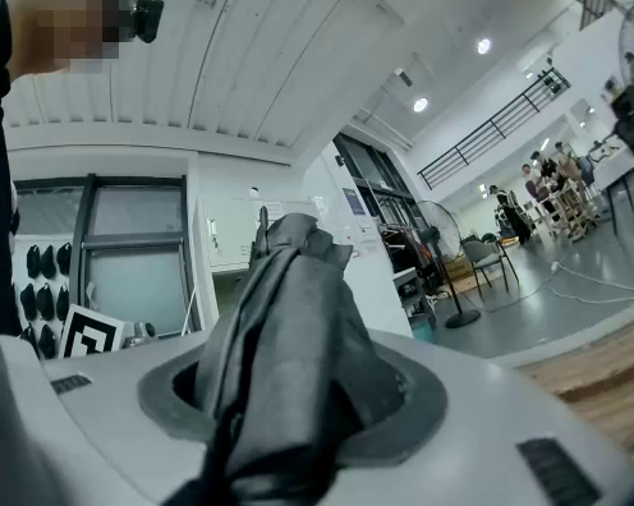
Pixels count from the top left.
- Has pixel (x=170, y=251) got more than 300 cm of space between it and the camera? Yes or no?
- No
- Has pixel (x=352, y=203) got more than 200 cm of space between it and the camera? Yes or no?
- Yes
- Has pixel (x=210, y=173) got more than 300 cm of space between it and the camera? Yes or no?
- No
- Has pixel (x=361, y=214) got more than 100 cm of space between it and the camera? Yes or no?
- Yes
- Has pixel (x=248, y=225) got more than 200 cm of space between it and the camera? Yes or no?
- No
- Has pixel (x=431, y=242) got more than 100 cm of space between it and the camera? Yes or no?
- Yes
